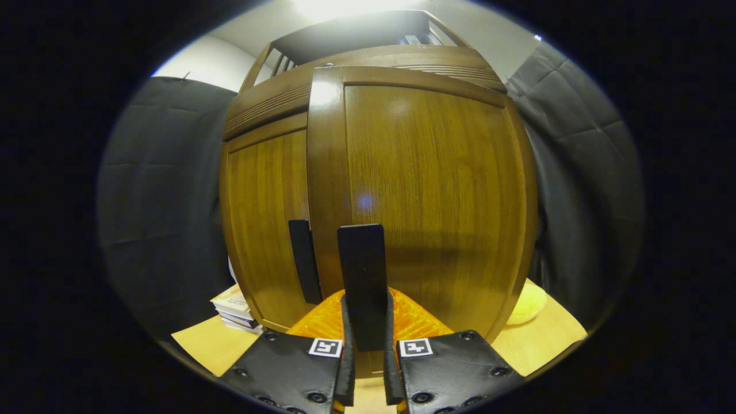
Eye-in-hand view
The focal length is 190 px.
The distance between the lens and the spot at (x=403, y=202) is 0.19 m.
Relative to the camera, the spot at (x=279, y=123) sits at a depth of 0.24 m.
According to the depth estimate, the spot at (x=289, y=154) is 0.24 m from the camera.
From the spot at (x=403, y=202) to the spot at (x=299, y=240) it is 0.14 m.
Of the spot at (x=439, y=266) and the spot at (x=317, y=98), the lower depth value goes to the spot at (x=317, y=98).
